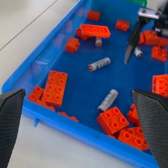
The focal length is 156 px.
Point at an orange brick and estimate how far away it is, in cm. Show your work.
Pixel: (114, 120)
Endpoints: (105, 111), (119, 131)
Span in the image = √((119 − 105)² + (131 − 111)²) = 24 px
Actual span ≈ 3.0 cm
Distance from the camera = focal length × actual span ÷ span in the image = 156 × 3.0 ÷ 24 = 19.5 cm
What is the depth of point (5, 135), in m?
0.070
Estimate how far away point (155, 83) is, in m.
0.267
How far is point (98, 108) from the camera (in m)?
0.228
